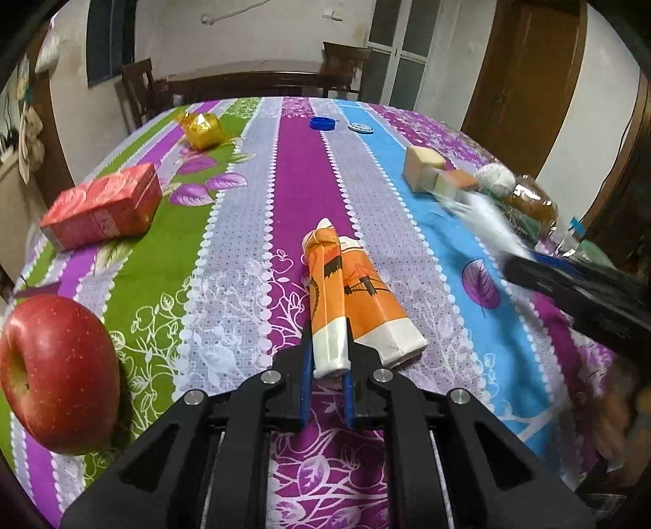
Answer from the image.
Give a pixel on the striped tablecloth, and its distance along the optical axis in centimeters. Don't guess: give 'n/a' if it isn't shown.
<244, 260>, 16 centimetres
Do you see a white ball anywhere? Answer yes or no.
Yes
Is distance camera to the gold wrapper smaller than 12 centimetres? Answer yes or no. Don't guess: give 'n/a' if it isn't shown.
No
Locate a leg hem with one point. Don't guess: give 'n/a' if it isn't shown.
n/a
How far from the camera would you say the blue cap near <322, 123> is? Round it. Don't guess: give 'n/a' if it isn't shown.
33 centimetres from the camera.
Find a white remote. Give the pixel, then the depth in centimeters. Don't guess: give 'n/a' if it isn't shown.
n/a
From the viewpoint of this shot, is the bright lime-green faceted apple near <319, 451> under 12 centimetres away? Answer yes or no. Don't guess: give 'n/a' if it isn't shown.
n/a
How far from the point at <496, 224> is the point at <290, 477>? Round it.
I get 19 centimetres.
How far is the point at <331, 210> from me, looking through this camera? Round it.
The depth is 20 centimetres.
